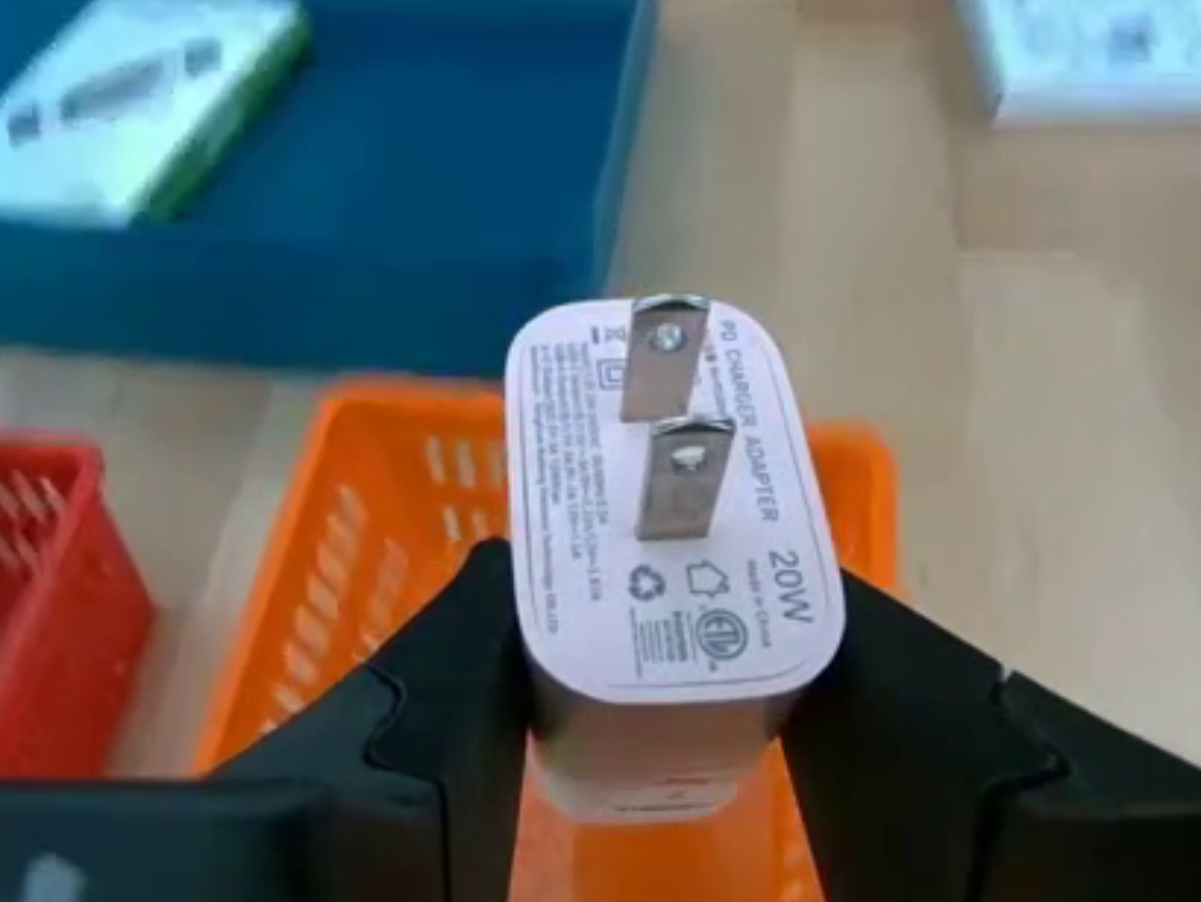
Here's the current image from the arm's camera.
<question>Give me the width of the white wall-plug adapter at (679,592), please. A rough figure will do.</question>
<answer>Just about 3 cm.</answer>
